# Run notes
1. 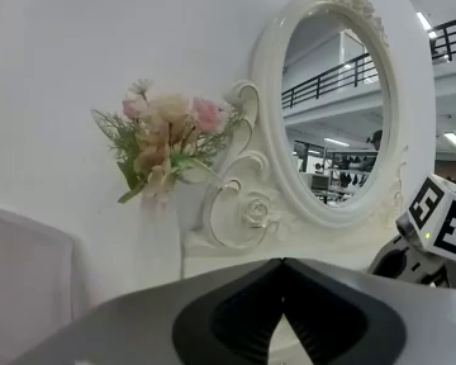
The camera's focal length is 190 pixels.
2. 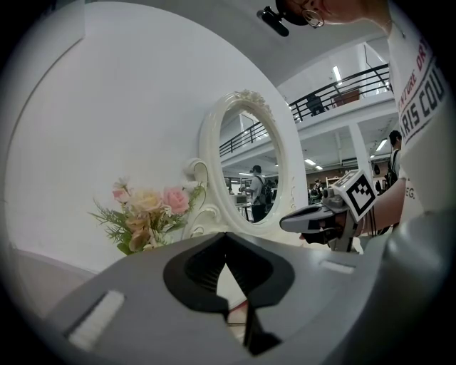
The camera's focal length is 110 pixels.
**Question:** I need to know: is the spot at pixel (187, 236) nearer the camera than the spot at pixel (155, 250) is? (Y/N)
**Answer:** N

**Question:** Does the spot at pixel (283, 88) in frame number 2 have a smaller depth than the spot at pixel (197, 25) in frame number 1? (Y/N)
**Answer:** N

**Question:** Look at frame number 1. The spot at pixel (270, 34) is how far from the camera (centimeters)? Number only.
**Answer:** 32.3

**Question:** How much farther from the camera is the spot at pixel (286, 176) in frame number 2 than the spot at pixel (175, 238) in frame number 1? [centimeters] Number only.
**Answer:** 27.9

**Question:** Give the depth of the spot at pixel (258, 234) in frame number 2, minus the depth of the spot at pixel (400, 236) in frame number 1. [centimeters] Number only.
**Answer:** 19.7

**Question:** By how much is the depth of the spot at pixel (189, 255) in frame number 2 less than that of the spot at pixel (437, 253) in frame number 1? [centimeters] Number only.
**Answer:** 4.8

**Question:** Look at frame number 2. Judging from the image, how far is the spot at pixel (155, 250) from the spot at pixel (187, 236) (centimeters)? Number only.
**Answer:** 21.7

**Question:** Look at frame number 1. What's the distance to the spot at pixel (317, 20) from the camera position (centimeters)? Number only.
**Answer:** 36.6

